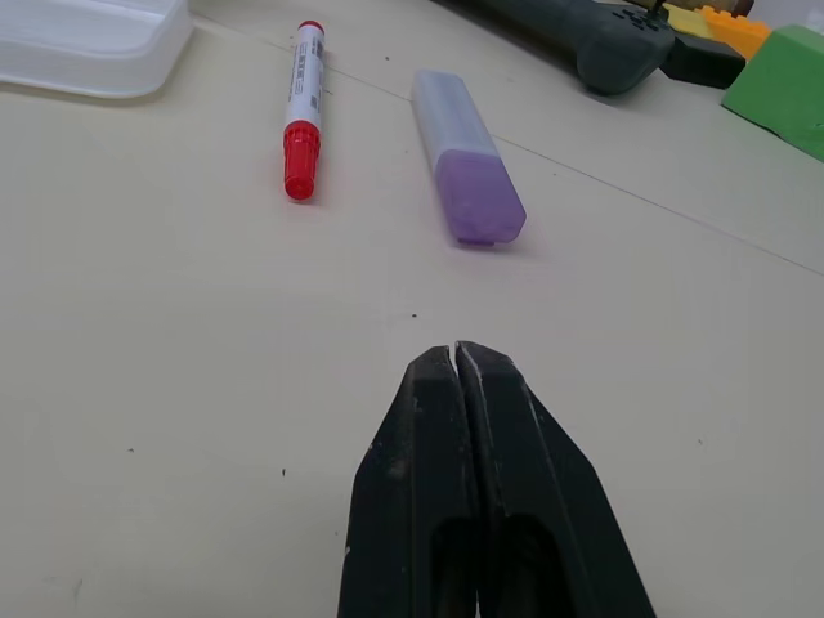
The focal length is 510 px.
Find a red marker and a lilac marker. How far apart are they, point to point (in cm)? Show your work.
Red marker: pixel (303, 107), depth ≈ 19.5 cm
Lilac marker: pixel (465, 173), depth ≈ 17.8 cm
Difference across the image ≈ 6.8 cm
Depth difference = 19.5 − 17.8 = 1.7 cm
Straight-line distance = √(difference across the image² + depth difference²) = √(6.8² + 1.7²) = 7.0 cm
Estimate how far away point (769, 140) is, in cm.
32.5
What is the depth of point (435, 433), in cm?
6.9
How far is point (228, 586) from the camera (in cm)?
8.7
